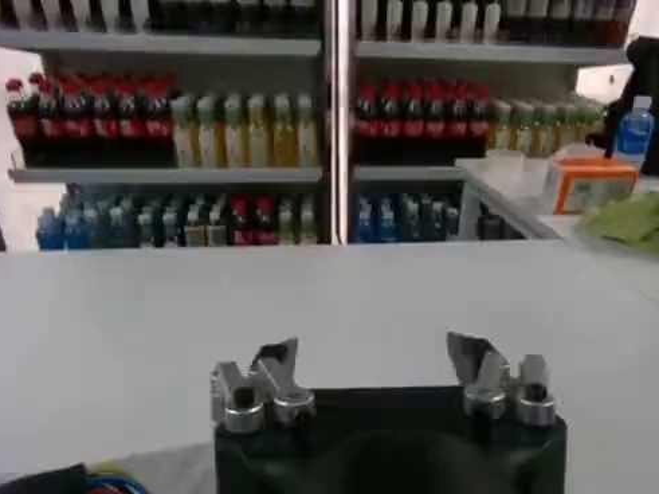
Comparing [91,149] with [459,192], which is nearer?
[91,149]

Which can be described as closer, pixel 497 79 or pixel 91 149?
pixel 91 149

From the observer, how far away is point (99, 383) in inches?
15.81

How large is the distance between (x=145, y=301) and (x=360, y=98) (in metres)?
1.009

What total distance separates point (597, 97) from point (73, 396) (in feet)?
6.147

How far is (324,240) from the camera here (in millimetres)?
1488

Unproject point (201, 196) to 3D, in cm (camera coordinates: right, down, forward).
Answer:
(-43.9, -17.3, 158.3)

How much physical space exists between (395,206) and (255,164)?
0.492m

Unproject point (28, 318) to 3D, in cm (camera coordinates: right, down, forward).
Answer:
(-32.4, 7.8, 50.1)

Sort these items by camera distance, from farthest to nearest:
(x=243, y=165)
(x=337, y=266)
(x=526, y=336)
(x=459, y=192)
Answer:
(x=459, y=192) → (x=243, y=165) → (x=337, y=266) → (x=526, y=336)

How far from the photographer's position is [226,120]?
1.360m

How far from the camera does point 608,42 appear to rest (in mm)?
1340

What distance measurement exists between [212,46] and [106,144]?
42.6 cm

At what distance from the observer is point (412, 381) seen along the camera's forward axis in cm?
39.5

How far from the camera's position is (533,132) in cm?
139.1

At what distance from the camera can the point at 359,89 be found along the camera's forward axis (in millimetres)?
1381

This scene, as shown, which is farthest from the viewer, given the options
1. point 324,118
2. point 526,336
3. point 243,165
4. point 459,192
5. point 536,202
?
point 459,192

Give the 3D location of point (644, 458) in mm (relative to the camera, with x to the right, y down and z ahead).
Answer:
(236, 158, 309)

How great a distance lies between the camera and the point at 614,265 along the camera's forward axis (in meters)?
0.611

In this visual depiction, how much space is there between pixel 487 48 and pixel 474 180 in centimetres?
46.8

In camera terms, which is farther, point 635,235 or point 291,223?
point 291,223

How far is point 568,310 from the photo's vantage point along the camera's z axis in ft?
1.642

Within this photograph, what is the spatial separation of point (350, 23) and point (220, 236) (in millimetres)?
736
